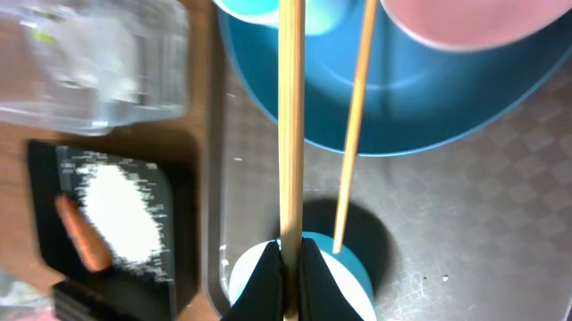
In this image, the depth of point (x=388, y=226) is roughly 225 mm.
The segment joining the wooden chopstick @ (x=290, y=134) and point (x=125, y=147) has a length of 334 mm.
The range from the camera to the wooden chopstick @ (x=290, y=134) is 77 mm.
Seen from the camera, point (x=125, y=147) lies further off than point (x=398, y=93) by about 148 mm.
